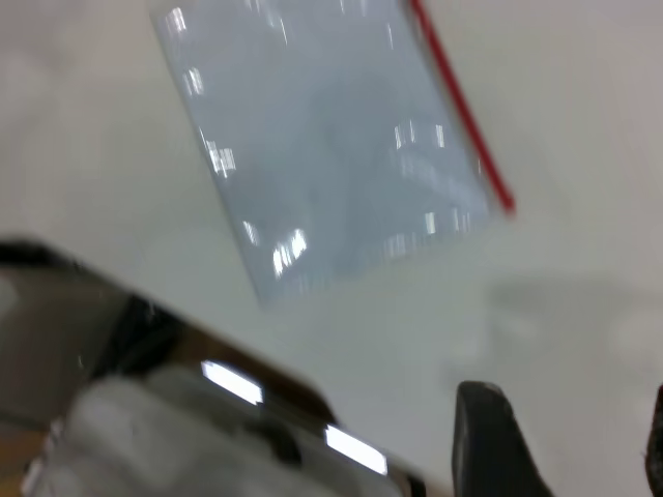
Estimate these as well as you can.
1. Calculate the distance from point (299,293) to point (179,145). Measure in mm. Reply in plain English.
Measured point to point, point (299,293) and point (179,145) are 182 millimeters apart.
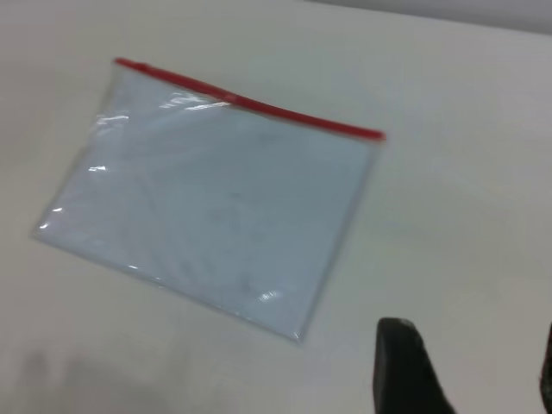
2. Calculate the distance from point (282,58) to point (343,58). Measure in mm. Reply in plain English.
Measured point to point, point (282,58) and point (343,58) are 69 millimeters apart.
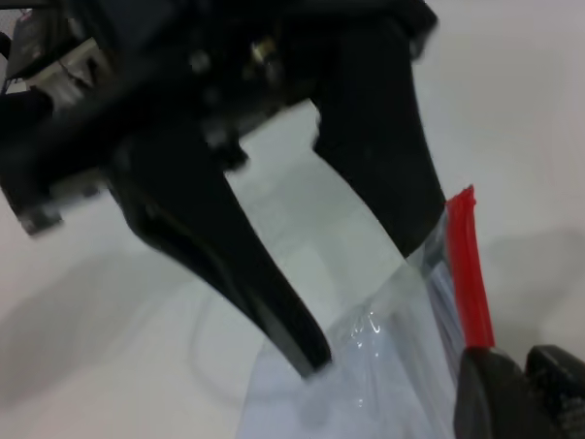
3. Calculate the distance from point (424,437) to point (490,124). Measure in mm. Reply in plain English.
Measured point to point, point (424,437) and point (490,124) are 200 millimeters apart.
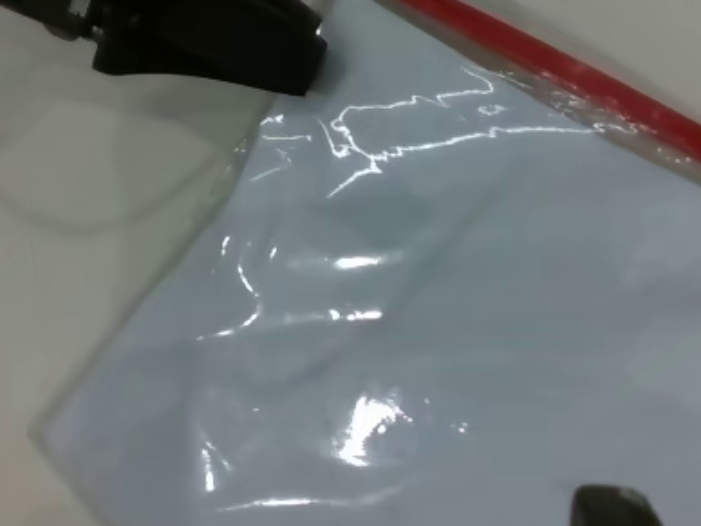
4. Calculate the distance from point (224,483) to point (448,400). Measure in mm. Reply in plain English.
Measured point to point, point (224,483) and point (448,400) are 83 millimeters apart.
